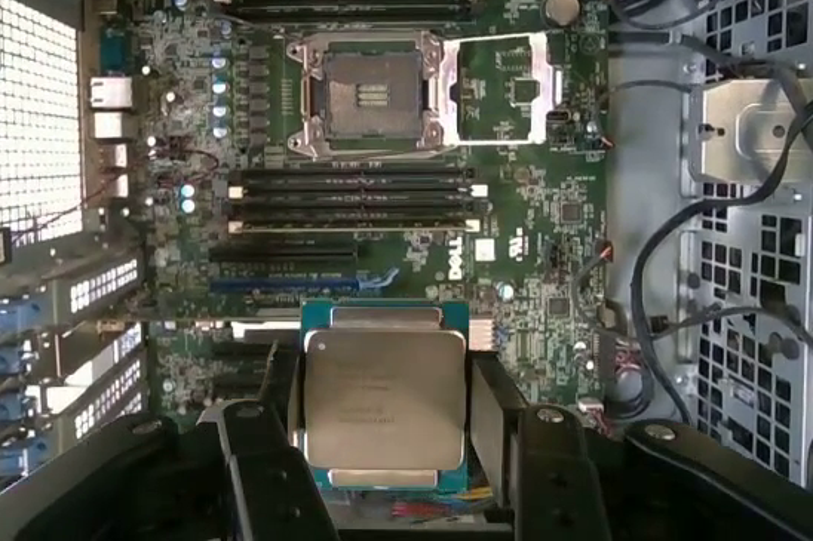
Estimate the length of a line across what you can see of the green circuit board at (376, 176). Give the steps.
Real span ≈ 28.7 cm
Endpoints: (135, 183), (603, 170)
Span in pixels = √((603 − 135)² + (183 − 170)²) = 468 px
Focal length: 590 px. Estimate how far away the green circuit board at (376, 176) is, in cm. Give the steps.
Depth = focal length × real span ÷ span in pixels = 590 × 28.7 ÷ 468 = 36.2 cm
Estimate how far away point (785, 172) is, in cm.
27.4
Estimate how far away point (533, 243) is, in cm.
36.3
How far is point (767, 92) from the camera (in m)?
0.274
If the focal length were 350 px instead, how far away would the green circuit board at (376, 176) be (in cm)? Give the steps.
Depth = focal length × real span ÷ span in pixels = 350 × 28.7 ÷ 468 = 21.5 cm
